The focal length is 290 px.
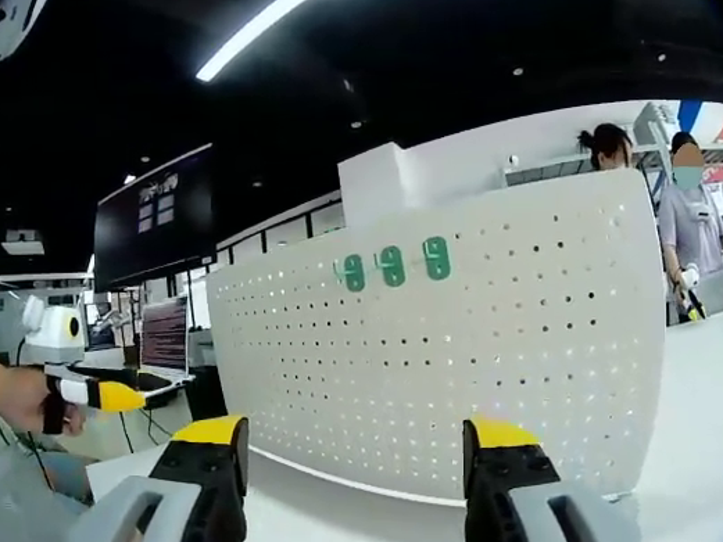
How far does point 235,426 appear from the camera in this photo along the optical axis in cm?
8.7

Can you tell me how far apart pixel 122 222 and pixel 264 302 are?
0.732 metres

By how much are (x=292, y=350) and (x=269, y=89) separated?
2.424 meters

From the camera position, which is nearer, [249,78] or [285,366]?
[285,366]

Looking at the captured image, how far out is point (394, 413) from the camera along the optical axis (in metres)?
0.325

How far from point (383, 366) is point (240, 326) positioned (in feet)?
0.922

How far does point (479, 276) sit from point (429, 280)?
54 mm

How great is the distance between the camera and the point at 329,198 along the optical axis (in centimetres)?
394.2

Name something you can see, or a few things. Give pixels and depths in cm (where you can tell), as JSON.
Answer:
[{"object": "dark monitor", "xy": [156, 218], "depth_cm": 70.2}, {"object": "table", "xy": [347, 539]}, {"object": "mounting plate", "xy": [472, 345], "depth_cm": 28.0}]

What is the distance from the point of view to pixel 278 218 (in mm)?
4561

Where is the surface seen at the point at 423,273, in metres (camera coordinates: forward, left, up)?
(0.308, -0.067, -0.003)

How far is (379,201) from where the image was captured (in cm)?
293.1

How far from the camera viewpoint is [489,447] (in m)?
0.076

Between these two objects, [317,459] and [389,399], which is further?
[317,459]

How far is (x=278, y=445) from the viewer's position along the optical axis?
1.450ft

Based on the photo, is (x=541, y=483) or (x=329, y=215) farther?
(x=329, y=215)

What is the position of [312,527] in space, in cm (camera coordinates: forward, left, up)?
(26.0, 5.8, -32.2)

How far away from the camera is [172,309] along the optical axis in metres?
0.763
